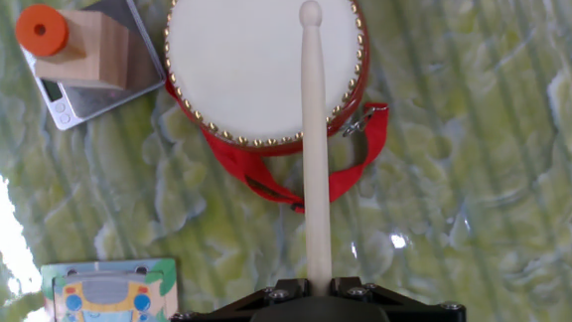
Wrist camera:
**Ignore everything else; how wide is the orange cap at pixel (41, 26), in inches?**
Approx. 1.7 in

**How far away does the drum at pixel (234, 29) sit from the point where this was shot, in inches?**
Approx. 14.4 in

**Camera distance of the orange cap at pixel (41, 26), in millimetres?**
Approx. 371 mm

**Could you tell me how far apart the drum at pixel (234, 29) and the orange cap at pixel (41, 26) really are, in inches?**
Approx. 6.3 in

